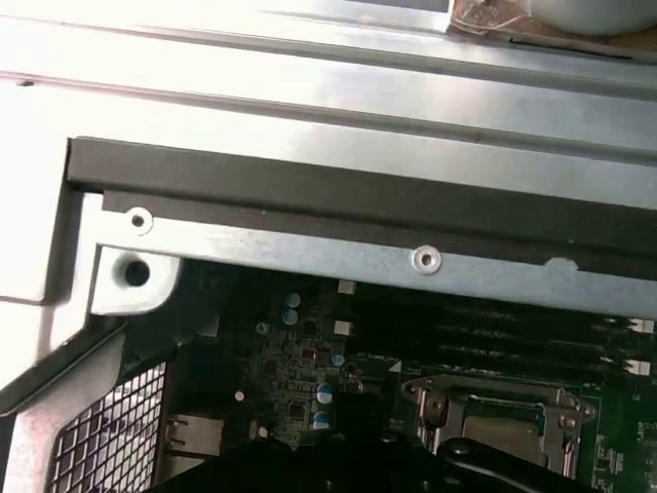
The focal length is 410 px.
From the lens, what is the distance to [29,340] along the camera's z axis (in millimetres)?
71

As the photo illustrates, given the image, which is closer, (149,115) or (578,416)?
(578,416)

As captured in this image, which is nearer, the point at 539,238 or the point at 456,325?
the point at 539,238

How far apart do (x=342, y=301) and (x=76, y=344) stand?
5.87 inches

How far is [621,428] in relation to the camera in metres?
0.212

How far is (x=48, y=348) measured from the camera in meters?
0.072

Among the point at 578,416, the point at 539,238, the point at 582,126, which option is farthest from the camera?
the point at 582,126

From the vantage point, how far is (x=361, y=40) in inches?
9.77

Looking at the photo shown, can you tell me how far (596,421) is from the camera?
213mm

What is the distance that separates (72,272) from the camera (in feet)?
0.235

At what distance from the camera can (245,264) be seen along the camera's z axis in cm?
7.0

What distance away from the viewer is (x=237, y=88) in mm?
247

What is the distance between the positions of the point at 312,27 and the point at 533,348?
0.225 metres

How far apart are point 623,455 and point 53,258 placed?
0.885 ft

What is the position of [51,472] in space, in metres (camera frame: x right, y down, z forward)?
(-0.057, 0.047, 0.084)

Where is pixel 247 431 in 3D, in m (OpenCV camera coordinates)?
(-0.041, 0.095, 0.213)

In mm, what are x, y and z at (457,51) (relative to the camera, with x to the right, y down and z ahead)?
(80, -121, 247)

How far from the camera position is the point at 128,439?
0.502 feet

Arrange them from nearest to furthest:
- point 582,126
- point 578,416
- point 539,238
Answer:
1. point 539,238
2. point 578,416
3. point 582,126

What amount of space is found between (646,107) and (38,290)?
1.030ft

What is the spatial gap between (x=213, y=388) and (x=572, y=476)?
190 millimetres

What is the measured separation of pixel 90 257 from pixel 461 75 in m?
0.241

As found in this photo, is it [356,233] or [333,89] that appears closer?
[356,233]
